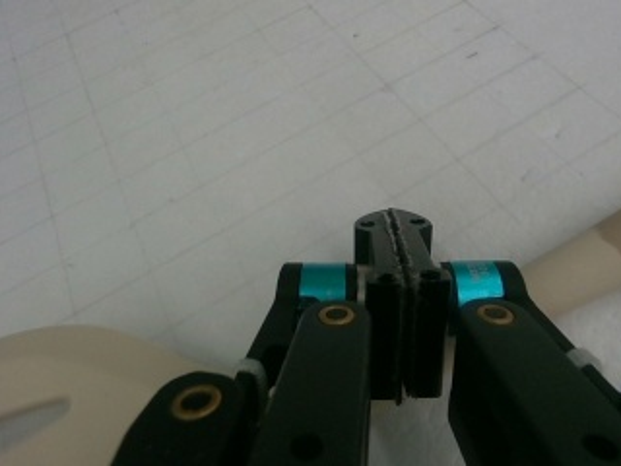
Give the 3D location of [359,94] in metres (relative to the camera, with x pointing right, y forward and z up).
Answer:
(0.017, 0.143, 0.048)

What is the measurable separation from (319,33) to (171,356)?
0.420 ft

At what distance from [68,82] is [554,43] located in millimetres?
186

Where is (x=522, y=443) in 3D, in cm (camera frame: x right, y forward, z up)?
(2.5, 4.7, -2.5)

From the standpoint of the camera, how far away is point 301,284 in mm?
78

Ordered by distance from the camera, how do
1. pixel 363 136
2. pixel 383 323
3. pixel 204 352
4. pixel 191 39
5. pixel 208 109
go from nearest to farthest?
pixel 383 323 < pixel 204 352 < pixel 363 136 < pixel 208 109 < pixel 191 39

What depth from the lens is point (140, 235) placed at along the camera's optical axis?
13.4cm

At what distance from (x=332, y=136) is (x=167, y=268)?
0.065m

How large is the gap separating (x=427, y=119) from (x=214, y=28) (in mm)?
102

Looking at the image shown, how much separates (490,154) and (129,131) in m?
0.125

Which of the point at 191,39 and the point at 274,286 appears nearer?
the point at 274,286

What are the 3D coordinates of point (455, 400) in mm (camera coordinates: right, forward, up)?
(25, 71, -29)

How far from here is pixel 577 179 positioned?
4.40 inches

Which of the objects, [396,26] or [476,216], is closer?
[476,216]

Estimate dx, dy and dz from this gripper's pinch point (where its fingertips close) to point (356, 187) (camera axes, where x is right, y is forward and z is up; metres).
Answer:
(-0.004, 0.015, 0.020)

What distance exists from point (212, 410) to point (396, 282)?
35 millimetres

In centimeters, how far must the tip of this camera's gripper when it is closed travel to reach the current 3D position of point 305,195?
3.2

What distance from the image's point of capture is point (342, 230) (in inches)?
4.73

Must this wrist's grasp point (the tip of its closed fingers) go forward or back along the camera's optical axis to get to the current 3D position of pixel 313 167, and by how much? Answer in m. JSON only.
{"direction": "forward", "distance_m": 0.021}

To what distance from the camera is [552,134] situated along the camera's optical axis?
120 mm

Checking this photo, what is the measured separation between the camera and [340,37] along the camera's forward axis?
16.0cm

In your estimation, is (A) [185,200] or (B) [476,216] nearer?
(B) [476,216]

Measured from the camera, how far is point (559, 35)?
5.44 inches

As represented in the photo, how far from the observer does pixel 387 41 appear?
6.04 inches

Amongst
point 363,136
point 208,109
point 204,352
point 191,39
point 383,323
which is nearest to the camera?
point 383,323

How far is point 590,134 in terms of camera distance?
0.386 ft

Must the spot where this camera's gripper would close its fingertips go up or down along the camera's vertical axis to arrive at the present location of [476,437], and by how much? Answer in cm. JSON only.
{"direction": "down", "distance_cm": 2.6}
